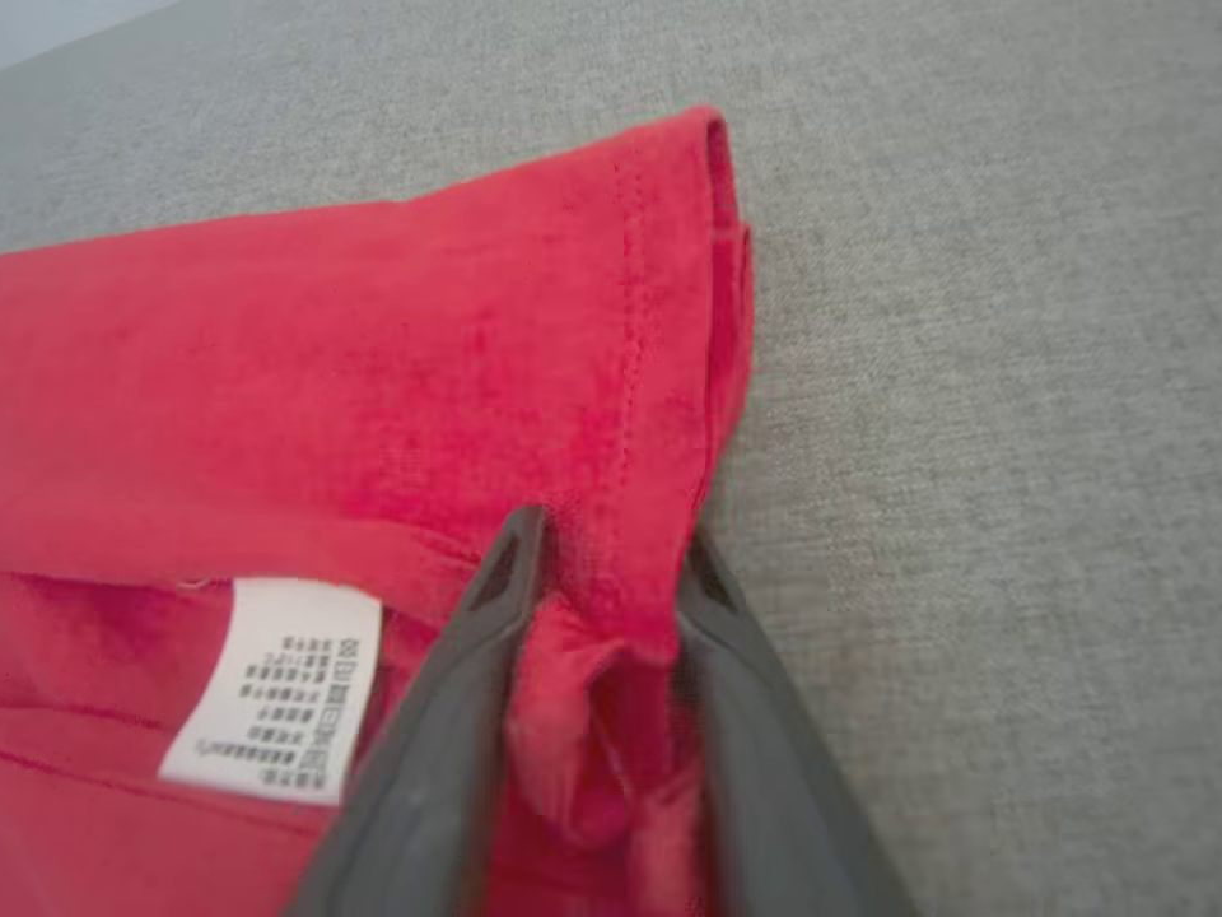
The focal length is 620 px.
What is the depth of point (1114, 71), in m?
0.118
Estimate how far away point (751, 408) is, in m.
0.103
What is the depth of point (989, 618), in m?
0.085
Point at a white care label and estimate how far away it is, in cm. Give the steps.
Position in the image: (273, 689)
Opposite edges: (246, 793), (307, 581)
Apparent span = √((307 − 246)² + (793 − 581)²) = 221 px
Actual span ≈ 3.3 cm
Depth = focal length × actual span / apparent span = 620 × 3.3 / 221 = 9.3 cm
